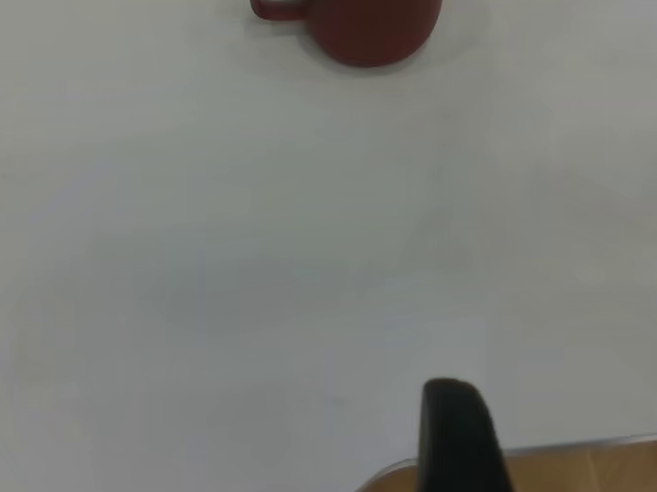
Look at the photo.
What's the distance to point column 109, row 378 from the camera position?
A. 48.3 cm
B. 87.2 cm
A
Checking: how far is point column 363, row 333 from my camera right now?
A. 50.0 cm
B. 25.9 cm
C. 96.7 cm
A
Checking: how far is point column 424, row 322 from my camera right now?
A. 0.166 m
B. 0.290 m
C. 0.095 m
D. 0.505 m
D
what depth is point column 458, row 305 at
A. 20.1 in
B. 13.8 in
A
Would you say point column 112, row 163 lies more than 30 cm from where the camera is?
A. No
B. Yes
B
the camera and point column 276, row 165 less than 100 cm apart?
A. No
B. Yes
B
